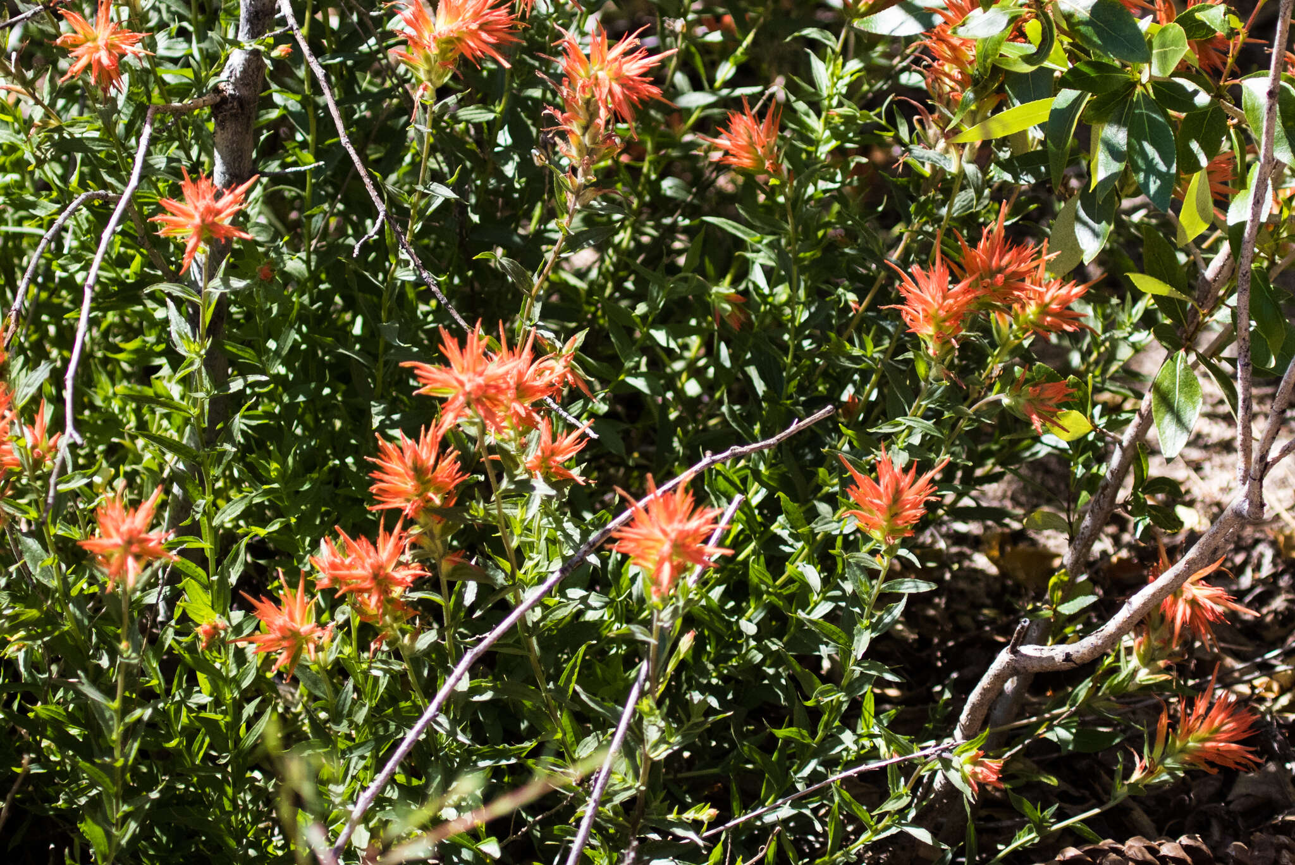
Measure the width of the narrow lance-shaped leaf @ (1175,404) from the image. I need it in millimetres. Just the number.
25
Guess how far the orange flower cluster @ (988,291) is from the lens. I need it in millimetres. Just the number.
790
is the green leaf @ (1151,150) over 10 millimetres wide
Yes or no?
Yes
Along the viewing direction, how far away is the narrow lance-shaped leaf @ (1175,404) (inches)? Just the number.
32.3
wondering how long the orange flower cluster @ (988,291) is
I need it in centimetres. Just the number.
10.4
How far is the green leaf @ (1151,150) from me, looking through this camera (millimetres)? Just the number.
734
